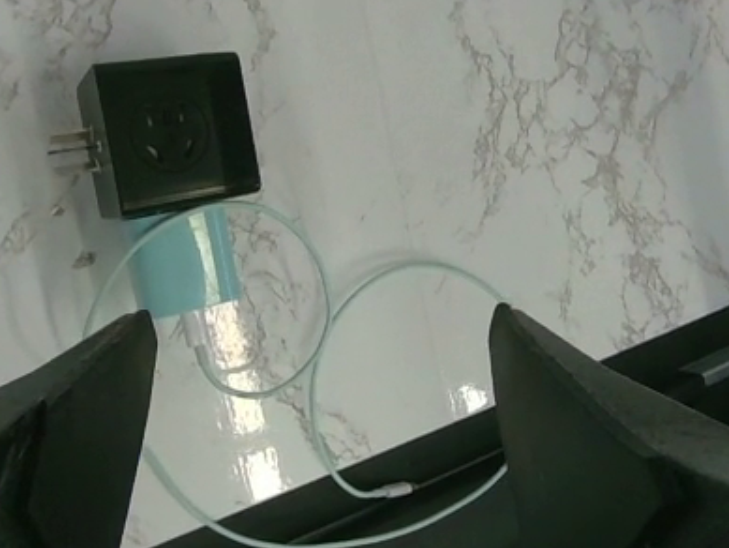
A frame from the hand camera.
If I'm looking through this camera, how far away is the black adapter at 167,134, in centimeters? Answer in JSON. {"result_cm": 28.0}
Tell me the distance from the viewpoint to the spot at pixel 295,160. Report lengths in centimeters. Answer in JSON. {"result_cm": 36.8}
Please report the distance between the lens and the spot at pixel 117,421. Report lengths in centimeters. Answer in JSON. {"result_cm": 12.3}
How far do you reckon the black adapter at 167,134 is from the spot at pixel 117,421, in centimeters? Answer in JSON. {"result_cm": 17.9}
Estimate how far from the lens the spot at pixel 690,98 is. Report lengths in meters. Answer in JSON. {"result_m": 0.500}
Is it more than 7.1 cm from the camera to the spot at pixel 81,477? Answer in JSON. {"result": true}
